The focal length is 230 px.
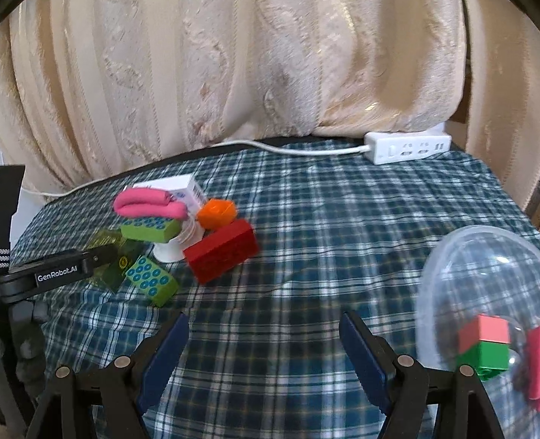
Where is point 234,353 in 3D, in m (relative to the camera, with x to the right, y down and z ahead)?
(-0.026, 0.095, 0.146)

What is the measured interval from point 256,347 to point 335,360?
0.057 m

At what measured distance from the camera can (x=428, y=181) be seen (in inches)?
10.93

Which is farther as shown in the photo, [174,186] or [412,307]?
[174,186]

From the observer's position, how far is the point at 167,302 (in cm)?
18.9

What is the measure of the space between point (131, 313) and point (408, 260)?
26.6cm

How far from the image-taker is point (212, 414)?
111 millimetres

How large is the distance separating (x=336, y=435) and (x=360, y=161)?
344 millimetres

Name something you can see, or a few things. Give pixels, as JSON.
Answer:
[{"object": "bowl", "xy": [453, 257]}]

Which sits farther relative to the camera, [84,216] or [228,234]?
[84,216]

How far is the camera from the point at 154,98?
14.80 inches

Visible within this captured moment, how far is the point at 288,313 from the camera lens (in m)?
0.167

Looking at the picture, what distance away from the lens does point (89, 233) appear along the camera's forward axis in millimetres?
308

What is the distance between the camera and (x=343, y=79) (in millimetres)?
328

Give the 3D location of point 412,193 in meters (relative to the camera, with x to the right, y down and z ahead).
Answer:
(0.184, -0.039, 0.263)

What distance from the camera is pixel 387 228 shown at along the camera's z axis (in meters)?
0.221

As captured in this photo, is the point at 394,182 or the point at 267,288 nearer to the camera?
the point at 267,288

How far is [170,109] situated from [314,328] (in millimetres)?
442
